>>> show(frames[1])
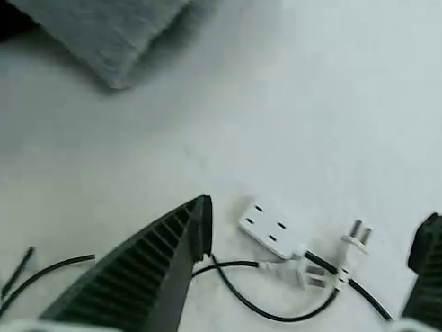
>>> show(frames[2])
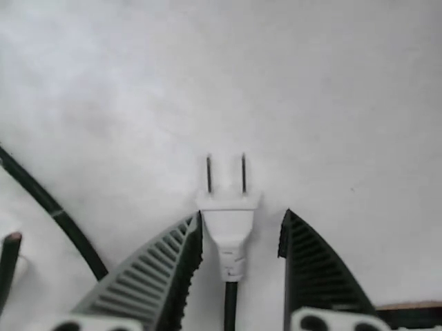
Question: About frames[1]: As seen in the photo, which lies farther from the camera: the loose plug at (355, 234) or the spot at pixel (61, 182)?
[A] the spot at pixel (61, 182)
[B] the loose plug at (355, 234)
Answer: A

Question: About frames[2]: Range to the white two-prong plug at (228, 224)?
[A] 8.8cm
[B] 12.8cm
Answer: B

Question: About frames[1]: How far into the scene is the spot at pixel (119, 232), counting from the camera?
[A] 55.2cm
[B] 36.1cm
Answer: B

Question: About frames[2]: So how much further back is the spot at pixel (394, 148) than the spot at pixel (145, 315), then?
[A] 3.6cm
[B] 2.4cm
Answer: A

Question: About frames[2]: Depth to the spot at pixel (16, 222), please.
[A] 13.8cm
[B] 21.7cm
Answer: A

